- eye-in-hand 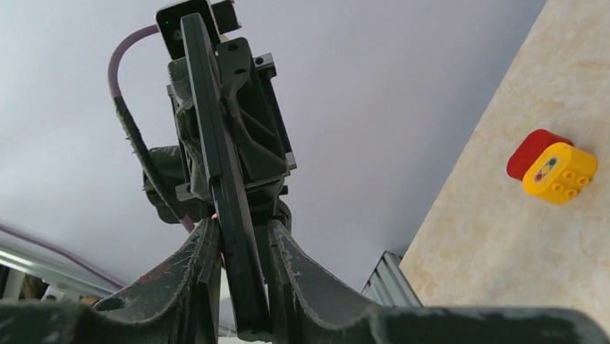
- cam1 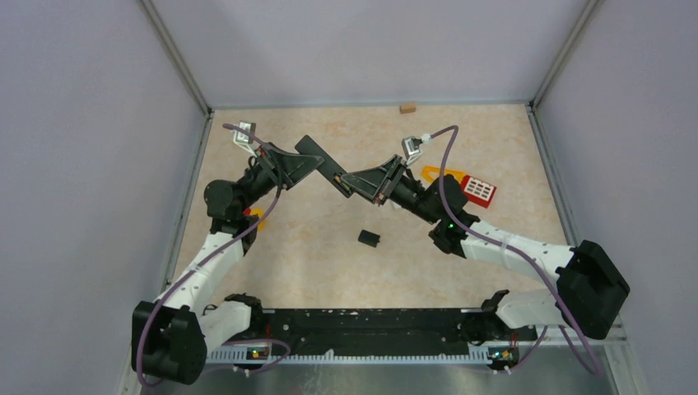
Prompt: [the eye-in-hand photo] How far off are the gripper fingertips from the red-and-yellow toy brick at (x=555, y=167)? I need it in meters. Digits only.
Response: 0.404

